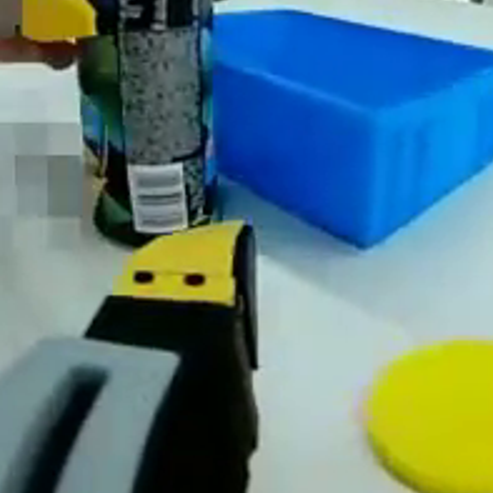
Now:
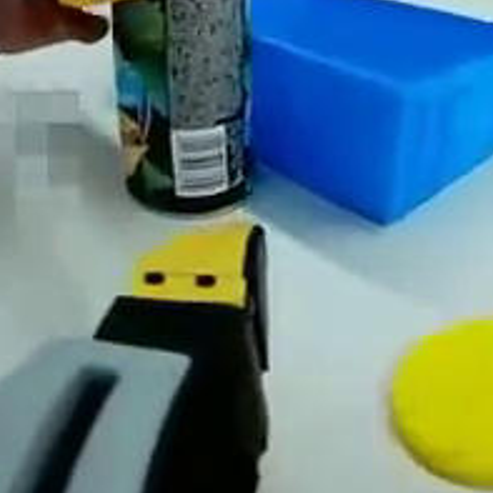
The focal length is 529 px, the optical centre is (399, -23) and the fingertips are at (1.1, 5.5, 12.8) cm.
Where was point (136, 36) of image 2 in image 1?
[95, 68]
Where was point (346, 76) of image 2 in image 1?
[322, 102]
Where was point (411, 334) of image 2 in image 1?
[391, 355]
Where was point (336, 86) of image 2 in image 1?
[311, 112]
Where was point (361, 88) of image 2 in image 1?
[337, 114]
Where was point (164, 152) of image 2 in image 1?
[122, 187]
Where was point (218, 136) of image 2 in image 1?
[176, 173]
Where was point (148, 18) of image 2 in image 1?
[104, 52]
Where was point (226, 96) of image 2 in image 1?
[183, 133]
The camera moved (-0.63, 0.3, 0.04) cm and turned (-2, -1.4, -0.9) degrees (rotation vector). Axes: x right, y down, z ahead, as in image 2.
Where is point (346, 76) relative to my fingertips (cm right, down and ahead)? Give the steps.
Match in image 1: (322, 102)
Lens distortion: too large to triangulate
Depth ≈ 24.1 cm
Right of the camera = (x − centre x) × depth / focal length = (346 − 399) × 24.1 / 529 = -2.4 cm
Down from the camera = (y − centre y) × depth / focal length = (76 − (-23)) × 24.1 / 529 = 4.5 cm
Offset = (right, down, depth) − fingertips = (-2.4, 4.5, 24.1) − (1.1, 5.5, 12.8) = (-3.5, -1.0, 11.3) cm
Is that point where the fingertips would close? no
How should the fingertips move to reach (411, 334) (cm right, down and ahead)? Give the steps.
Match in image 1: (391, 355)
Lens distortion: too large to triangulate
Depth ≈ 15.7 cm
Right of the camera ≈ 0.4 cm
Down from the camera ≈ 12.7 cm
Offset = (right, down, depth) − fingertips = (0.4, 12.7, 15.7) − (1.1, 5.5, 12.8) = (-0.7, 7.2, 2.9) cm
Is that point where the fingertips would close? no
